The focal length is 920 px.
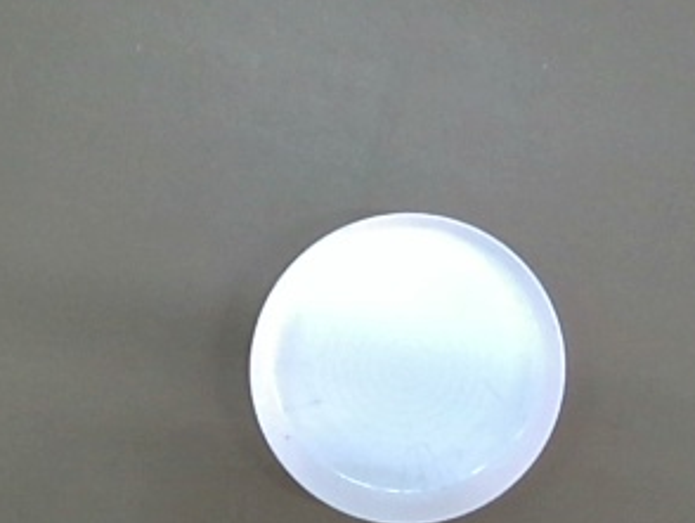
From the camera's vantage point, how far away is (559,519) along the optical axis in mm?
560

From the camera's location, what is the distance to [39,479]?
1.839 feet

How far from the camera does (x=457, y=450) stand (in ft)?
1.805

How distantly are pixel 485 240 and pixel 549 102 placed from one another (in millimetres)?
92

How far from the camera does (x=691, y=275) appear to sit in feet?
1.793

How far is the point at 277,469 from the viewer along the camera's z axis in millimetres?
559

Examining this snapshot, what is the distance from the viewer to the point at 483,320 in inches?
21.27

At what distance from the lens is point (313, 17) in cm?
53.5

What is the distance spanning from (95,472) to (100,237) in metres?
0.143

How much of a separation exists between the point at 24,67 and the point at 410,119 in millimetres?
230

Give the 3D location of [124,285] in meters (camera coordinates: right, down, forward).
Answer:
(-0.134, 0.014, 0.550)

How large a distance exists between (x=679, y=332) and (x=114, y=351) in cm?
34.1

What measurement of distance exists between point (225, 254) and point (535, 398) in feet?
0.665

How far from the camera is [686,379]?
1.811ft

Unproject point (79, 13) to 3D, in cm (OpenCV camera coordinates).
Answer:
(-15.8, -14.6, 53.6)

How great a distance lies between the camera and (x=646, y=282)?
547 mm

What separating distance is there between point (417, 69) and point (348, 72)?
1.59 inches

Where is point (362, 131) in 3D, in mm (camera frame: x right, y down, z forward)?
(9, -77, 541)
